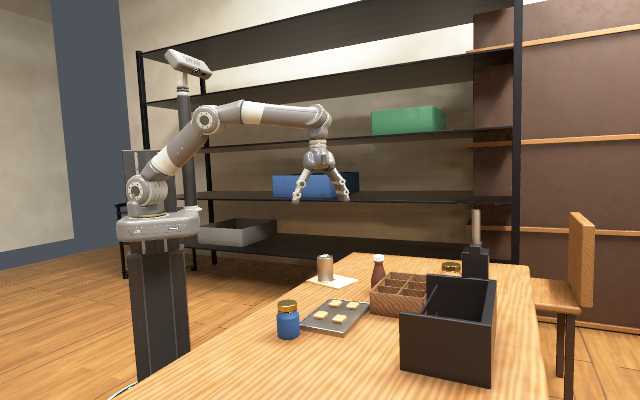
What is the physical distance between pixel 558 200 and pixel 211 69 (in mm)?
3900

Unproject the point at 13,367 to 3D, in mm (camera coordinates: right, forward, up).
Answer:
(-2031, 2512, -1110)

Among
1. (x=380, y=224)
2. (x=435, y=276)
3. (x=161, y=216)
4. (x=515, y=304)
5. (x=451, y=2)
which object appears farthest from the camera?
(x=380, y=224)

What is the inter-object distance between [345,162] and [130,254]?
3073 mm

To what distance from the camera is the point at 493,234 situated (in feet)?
9.73

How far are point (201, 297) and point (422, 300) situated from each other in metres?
3.12

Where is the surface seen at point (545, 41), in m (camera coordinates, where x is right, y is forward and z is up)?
(1.587, 2.668, 1.115)

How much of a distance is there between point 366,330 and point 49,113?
8.04 m

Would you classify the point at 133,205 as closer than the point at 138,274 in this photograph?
Yes

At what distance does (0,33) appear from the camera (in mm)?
6264

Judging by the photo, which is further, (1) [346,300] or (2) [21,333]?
(2) [21,333]

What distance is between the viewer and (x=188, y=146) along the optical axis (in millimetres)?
1384

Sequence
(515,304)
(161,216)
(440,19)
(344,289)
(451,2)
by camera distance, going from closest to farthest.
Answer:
(515,304)
(344,289)
(161,216)
(451,2)
(440,19)

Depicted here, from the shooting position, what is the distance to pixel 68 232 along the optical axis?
7.26 meters

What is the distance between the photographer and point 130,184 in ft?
4.71

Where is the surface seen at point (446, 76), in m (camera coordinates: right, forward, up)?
(1.054, 3.160, 1.029)

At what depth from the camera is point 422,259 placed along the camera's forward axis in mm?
1715

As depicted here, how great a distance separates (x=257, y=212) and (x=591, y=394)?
3.86m

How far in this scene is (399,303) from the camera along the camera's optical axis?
1.07m

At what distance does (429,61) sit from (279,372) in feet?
7.96

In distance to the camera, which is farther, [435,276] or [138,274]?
[138,274]

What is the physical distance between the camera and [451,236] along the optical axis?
12.906 ft

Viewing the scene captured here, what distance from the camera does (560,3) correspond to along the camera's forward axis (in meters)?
2.62
